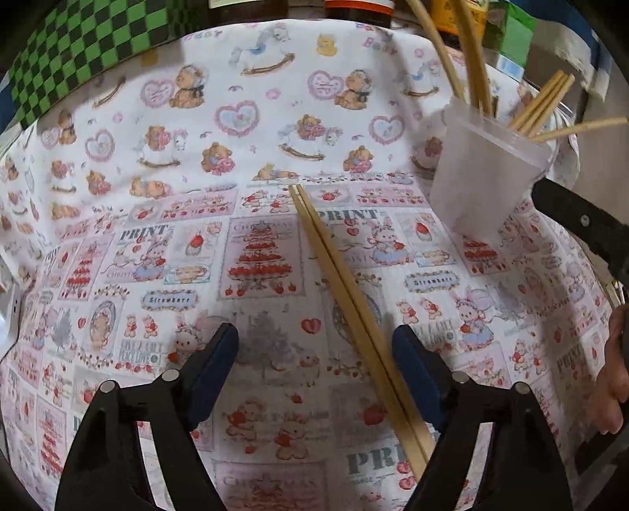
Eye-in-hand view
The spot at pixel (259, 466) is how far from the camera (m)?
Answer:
0.081
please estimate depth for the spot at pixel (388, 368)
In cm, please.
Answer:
11.3
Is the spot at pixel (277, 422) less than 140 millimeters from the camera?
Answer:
Yes.
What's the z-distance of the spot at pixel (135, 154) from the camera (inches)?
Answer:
6.1
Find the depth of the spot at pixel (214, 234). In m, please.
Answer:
0.171
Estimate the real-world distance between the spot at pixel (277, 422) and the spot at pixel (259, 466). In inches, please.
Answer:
1.0
